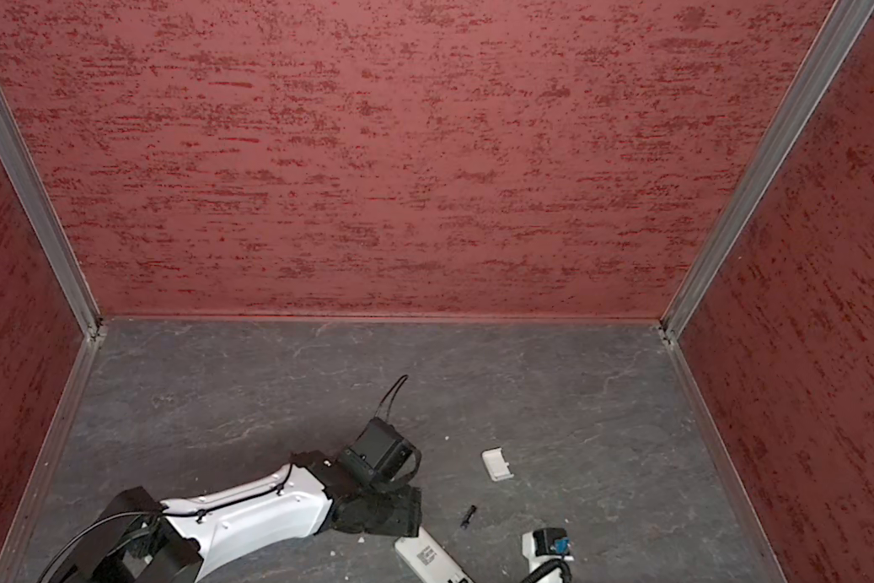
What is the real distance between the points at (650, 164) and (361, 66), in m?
0.50
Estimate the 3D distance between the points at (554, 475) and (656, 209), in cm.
50.4
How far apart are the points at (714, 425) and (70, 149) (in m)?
1.23
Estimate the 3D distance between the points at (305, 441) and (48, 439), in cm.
47.7
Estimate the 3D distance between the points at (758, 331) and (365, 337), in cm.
68.4
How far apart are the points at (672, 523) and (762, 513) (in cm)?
18.5
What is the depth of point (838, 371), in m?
0.85
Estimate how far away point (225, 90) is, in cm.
90.6
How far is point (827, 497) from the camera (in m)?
0.87
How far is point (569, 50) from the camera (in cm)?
86.3
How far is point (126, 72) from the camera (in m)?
0.89
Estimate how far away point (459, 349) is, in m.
1.20
